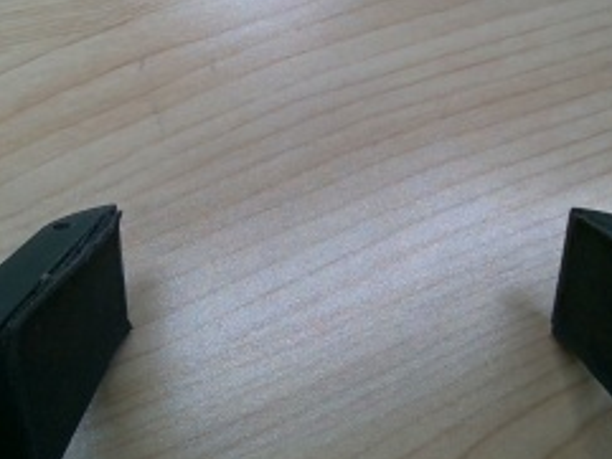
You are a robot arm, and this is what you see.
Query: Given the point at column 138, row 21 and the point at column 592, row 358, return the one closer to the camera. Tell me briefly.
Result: The point at column 592, row 358 is the nearer one.
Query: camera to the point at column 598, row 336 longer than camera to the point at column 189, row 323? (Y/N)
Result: N.
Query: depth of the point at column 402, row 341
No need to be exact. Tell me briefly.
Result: Close to 4 inches.
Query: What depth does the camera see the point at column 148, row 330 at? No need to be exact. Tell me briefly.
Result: It's about 4 inches away.
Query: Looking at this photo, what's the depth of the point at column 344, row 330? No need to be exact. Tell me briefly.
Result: The depth is 4 inches.
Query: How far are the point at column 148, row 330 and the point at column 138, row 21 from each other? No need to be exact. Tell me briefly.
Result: About 3 inches apart.
